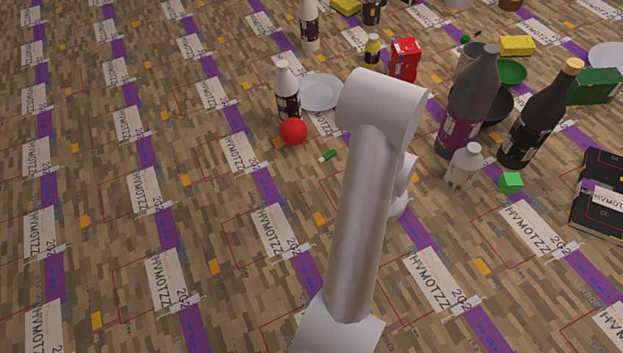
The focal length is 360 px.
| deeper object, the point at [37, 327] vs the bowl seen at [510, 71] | The bowl seen at [510, 71]. |
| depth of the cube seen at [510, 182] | 84.8 centimeters. |
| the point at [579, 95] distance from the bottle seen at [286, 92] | 78.9 centimeters. |
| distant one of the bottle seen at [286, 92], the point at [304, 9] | The point at [304, 9]. |
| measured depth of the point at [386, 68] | 114.4 centimeters. |
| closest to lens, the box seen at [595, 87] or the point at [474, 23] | The box seen at [595, 87]. |
